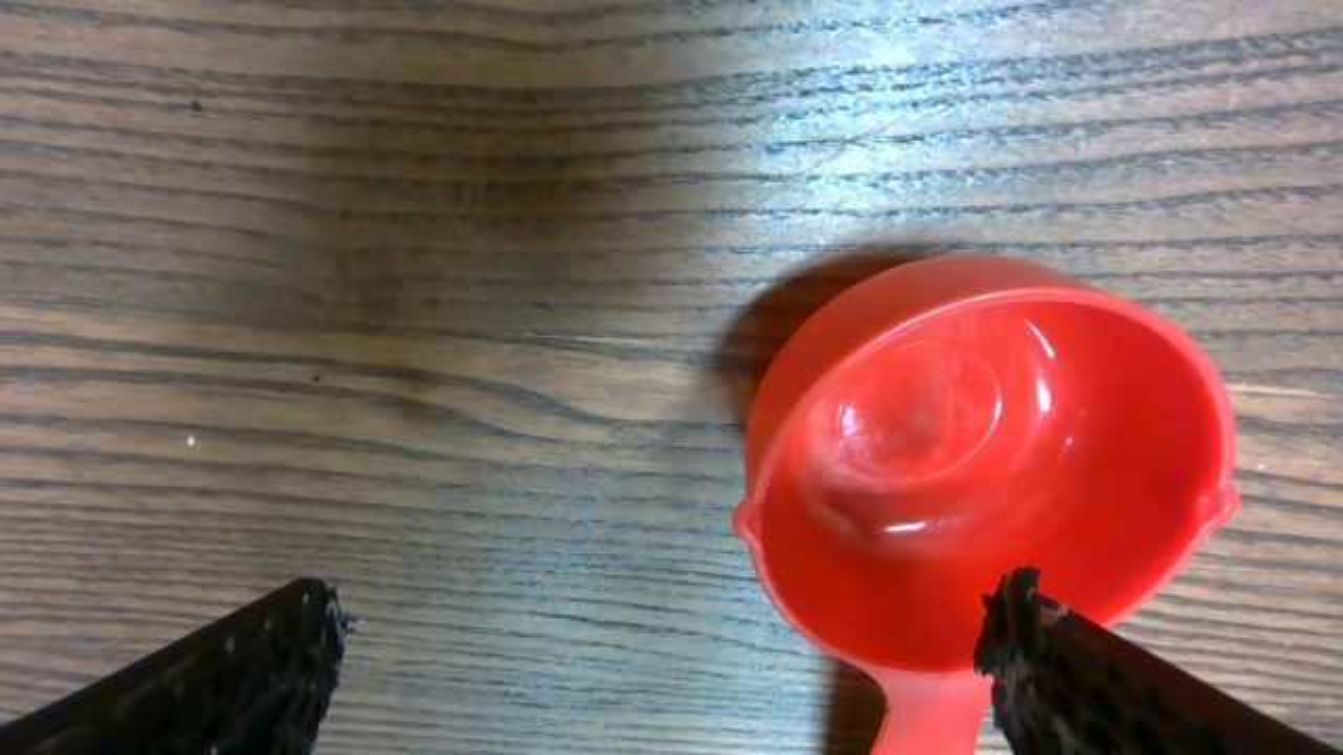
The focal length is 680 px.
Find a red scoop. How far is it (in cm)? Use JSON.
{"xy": [987, 449], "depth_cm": 11.7}
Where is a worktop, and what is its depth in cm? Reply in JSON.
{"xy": [422, 252], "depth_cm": 11.1}
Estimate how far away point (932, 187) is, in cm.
10.8
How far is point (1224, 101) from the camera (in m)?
0.104
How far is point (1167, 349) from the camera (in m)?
0.082
